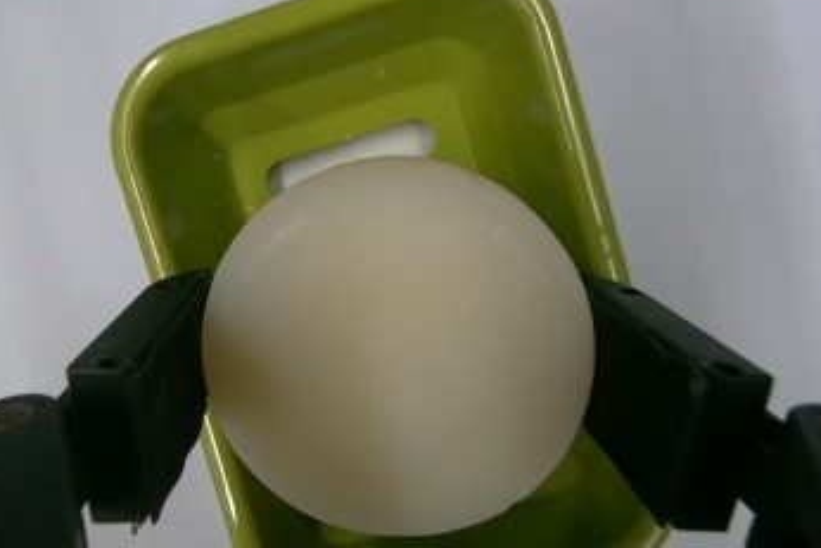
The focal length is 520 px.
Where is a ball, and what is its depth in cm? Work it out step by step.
Pixel: (397, 352)
Endpoints: (202, 346), (592, 346)
Size in the image = 592 - 202 = 390 px
True size ≈ 5.9 cm
Distance from the camera = focal length × true size / size in the image = 520 × 5.9 / 390 = 7.9 cm
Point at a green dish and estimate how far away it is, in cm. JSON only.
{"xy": [376, 55], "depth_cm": 11.7}
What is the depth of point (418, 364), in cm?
7.4
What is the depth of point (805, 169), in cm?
12.9
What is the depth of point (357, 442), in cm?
7.6
